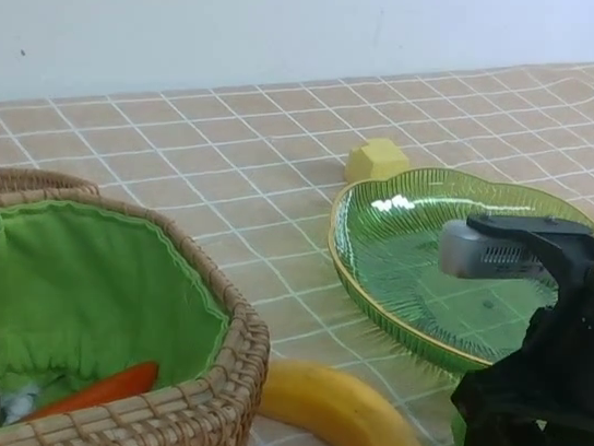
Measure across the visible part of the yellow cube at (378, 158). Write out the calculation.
Actual span: about 4.8 cm
Edges: (348, 162), (405, 155)
Apparent span = sqrt((405 - 348)^2 + (162 - 155)^2) = 57 px
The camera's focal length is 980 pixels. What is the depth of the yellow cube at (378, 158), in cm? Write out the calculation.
Distance = focal length * actual span / apparent span = 980 * 4.8 / 57 = 82.5 cm
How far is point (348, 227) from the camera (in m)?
0.71
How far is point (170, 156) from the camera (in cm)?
79.9
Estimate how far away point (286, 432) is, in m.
0.56
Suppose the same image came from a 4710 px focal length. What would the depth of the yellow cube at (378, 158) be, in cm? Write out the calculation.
Distance = focal length * actual span / apparent span = 4710 * 4.8 / 57 = 396.6 cm
